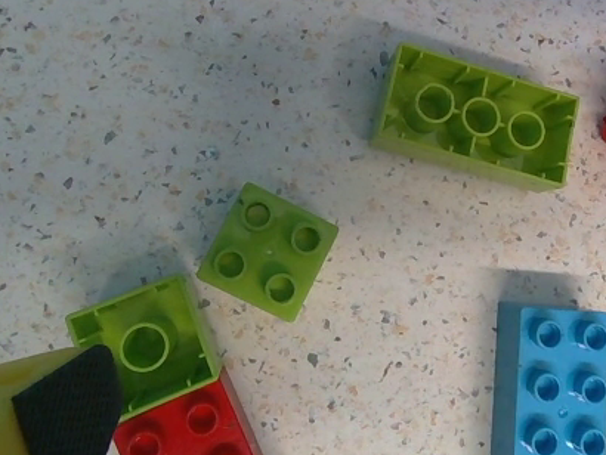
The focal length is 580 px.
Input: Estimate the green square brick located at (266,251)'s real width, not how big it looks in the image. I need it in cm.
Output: 3.1 cm
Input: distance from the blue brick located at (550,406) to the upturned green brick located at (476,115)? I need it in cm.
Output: 9.6 cm
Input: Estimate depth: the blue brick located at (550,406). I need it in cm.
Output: 18.0 cm
